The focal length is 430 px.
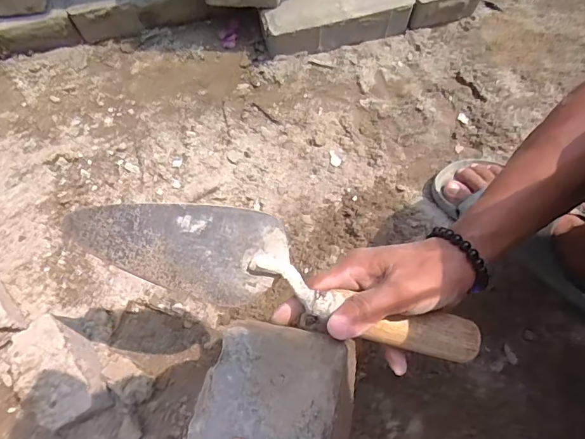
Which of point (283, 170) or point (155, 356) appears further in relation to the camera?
point (283, 170)

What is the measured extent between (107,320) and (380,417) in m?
0.32

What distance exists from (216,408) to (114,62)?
0.53 m

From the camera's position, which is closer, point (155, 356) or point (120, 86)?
point (155, 356)

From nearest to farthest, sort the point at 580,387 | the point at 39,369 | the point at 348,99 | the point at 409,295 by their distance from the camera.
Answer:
the point at 409,295, the point at 39,369, the point at 580,387, the point at 348,99

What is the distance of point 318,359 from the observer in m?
0.30

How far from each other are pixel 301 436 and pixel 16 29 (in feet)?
2.08

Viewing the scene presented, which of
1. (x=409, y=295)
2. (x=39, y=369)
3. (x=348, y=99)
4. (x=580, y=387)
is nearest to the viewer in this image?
(x=409, y=295)

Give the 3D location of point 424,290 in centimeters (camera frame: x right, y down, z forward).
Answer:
(9.0, 4.8, 29.4)

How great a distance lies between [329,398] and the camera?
290 mm

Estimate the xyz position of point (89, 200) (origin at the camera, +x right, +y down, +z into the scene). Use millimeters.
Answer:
(-266, -25, 564)

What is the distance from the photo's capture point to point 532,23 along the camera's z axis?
2.185ft

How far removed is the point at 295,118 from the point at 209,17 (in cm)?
22.4

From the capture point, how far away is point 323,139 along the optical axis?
590 mm

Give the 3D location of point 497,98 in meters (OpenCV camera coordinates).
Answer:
(0.297, -0.176, 0.624)

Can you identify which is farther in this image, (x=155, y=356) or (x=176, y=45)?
(x=176, y=45)

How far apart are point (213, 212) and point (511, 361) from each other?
392 mm

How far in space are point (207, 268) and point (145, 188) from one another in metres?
0.29

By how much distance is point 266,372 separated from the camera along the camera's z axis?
30.5 cm

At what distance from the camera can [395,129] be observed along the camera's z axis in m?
0.61

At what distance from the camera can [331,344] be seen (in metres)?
0.31

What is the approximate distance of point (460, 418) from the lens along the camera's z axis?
475mm

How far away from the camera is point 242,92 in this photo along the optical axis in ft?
2.03
